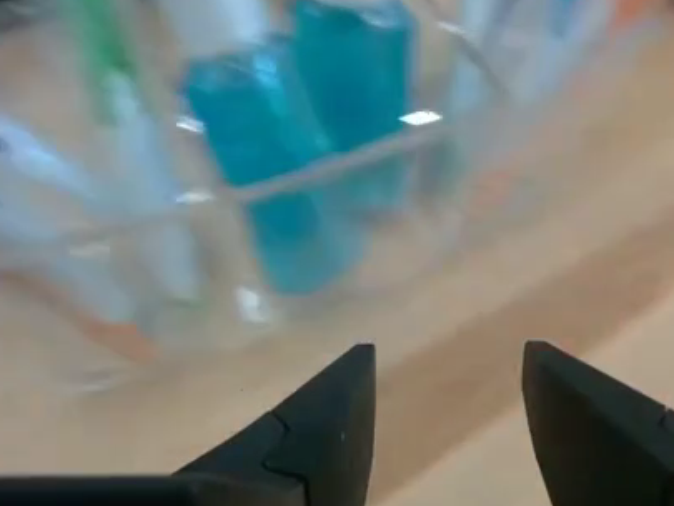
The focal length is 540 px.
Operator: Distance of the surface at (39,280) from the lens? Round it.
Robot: 7 in
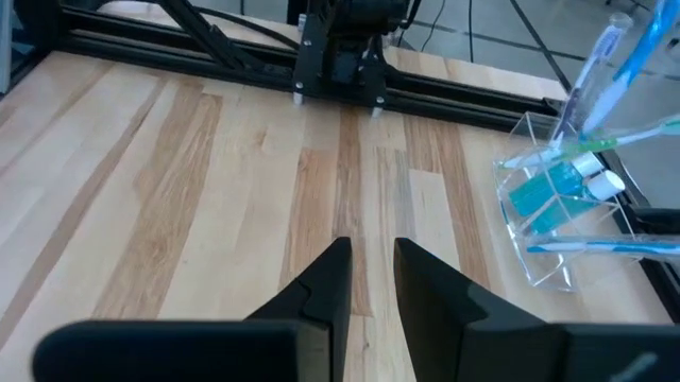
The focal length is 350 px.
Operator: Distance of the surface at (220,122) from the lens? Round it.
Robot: 16 in
